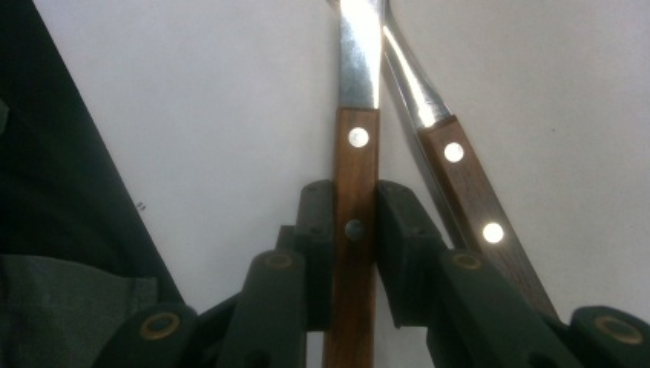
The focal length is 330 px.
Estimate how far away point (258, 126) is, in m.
0.115
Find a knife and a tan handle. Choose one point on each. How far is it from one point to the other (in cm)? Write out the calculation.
Knife: at (488, 235), depth ≈ 8.8 cm
Tan handle: at (348, 338), depth ≈ 8.6 cm
Difference across the image ≈ 4.5 cm
Depth difference = 8.8 - 8.6 = 0.2 cm
Straight-line distance = √(difference across the image² + depth difference²) = √(4.5² + 0.2²) = 4.5 cm
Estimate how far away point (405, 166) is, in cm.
11.3
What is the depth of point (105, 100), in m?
0.117
